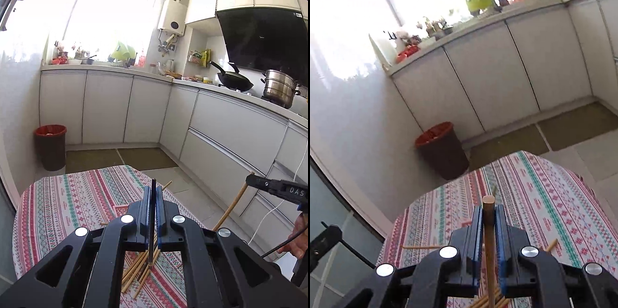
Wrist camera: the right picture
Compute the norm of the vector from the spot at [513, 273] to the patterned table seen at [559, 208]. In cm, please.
44.0 cm.

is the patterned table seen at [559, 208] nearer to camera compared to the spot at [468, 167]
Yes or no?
Yes.

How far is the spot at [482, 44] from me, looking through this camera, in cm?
110.3 cm.

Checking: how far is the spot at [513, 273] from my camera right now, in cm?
6.7 cm.

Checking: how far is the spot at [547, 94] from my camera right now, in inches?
48.5 in.

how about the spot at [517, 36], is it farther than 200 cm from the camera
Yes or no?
No.

